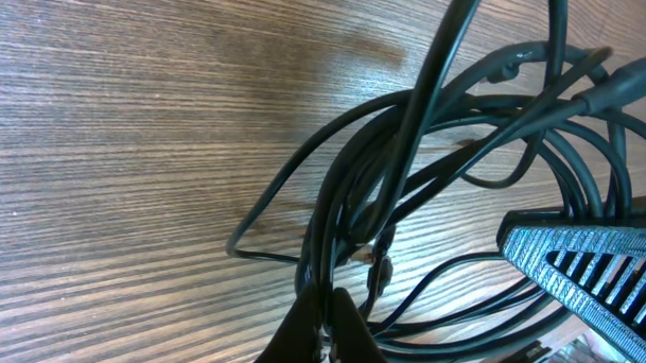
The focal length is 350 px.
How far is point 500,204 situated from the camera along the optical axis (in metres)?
0.285

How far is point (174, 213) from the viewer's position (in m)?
0.149

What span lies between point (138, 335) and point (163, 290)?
0.024 metres

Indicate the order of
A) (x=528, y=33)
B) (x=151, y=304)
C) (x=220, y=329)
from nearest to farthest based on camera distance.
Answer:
(x=151, y=304) → (x=220, y=329) → (x=528, y=33)

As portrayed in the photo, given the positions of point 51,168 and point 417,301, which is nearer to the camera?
point 51,168

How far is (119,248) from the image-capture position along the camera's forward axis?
0.142 meters

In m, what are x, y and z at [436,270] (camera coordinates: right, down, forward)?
(0.084, 0.066, 0.253)

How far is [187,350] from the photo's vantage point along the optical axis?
0.173 meters

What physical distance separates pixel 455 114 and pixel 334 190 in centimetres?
4.4

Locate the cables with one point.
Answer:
(413, 150)

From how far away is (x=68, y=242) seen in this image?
0.433 feet

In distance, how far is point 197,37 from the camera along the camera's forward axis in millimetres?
134

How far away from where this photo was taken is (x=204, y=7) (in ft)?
0.432

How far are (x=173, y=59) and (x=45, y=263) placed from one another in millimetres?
91

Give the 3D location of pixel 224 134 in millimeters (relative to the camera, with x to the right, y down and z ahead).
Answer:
(-43, -20, 150)

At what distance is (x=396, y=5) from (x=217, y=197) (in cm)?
13.1

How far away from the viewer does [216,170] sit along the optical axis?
15.3 centimetres

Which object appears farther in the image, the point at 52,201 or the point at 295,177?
the point at 295,177
